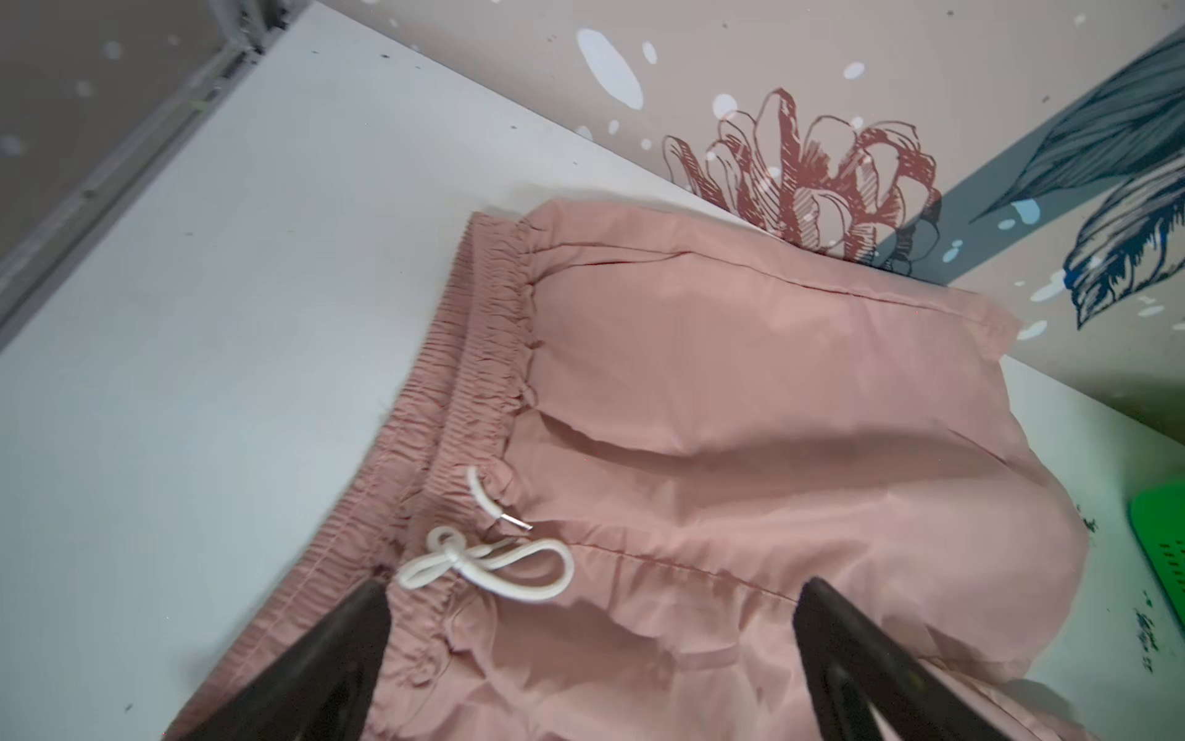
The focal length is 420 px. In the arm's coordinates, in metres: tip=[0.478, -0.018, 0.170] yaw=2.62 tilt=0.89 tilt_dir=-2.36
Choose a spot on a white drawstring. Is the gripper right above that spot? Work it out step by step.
White drawstring: pixel (446, 554)
Where the gripper would land: (500, 566)
Offset right in the image: about -0.028 m
Offset up in the image: about 0.007 m
Image right, in the arm's axes = (cos(yaw), sin(yaw)) = (cos(2.62), sin(2.62)) = (-0.867, 0.498)
Image up, in the arm's axes = (-sin(yaw), cos(yaw)) = (-0.498, -0.867)
Move = offset right * image right + offset up * image up = -0.028 * (-0.867, 0.498) + 0.007 * (-0.498, -0.867) = (0.021, -0.020) m
Goal = tip + move = (0.478, -0.018) + (0.021, -0.020) = (0.499, -0.038) m
Distance to move = sqrt(0.021^2 + (-0.020)^2) = 0.029 m
Lined up (within 0.02 m)? 0.029 >= 0.02, so no
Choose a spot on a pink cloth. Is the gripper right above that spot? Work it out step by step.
Pink cloth: pixel (730, 407)
Where the gripper would land: (500, 566)
Offset right in the image: about 0.164 m
Offset up in the image: about 0.098 m
Image right, in the arm's axes = (cos(yaw), sin(yaw)) = (cos(2.62), sin(2.62)) = (-0.867, 0.498)
Image up, in the arm's axes = (-sin(yaw), cos(yaw)) = (-0.498, -0.867)
Move = offset right * image right + offset up * image up = 0.164 * (-0.867, 0.498) + 0.098 * (-0.498, -0.867) = (-0.191, -0.003) m
Goal = tip + move = (0.478, -0.018) + (-0.191, -0.003) = (0.287, -0.021) m
Distance to move = sqrt((-0.191)^2 + (-0.003)^2) = 0.191 m
Lined up (within 0.02 m)? 0.191 >= 0.02, so no
